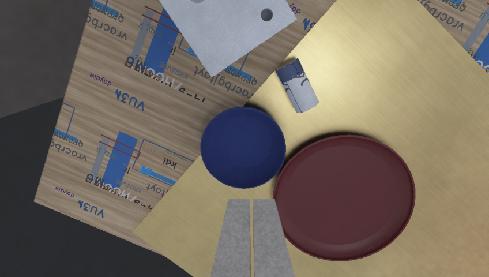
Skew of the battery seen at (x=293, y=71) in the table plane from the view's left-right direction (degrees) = 62
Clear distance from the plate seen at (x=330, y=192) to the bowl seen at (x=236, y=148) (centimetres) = 0.9
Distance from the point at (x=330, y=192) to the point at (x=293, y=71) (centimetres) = 15.1
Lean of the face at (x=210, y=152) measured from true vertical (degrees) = 39
